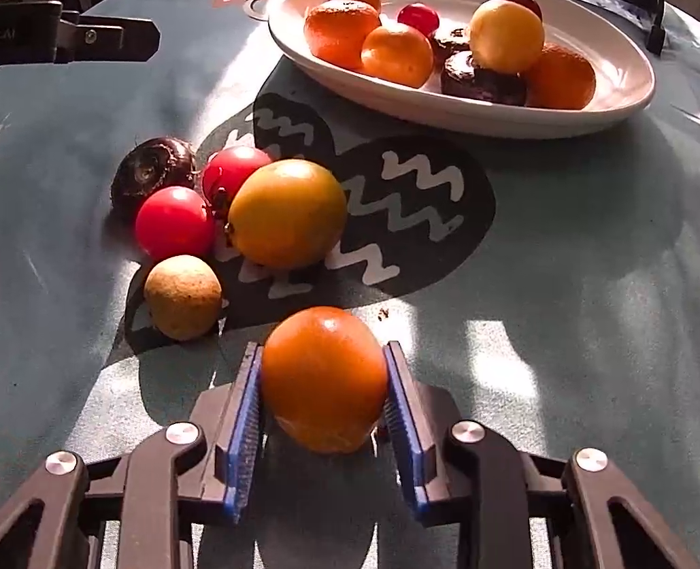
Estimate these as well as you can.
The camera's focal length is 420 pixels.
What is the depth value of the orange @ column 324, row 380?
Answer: 10.1 centimeters
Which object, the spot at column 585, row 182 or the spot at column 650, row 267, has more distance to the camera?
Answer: the spot at column 585, row 182
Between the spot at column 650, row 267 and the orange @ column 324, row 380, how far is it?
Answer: 14.5 centimeters
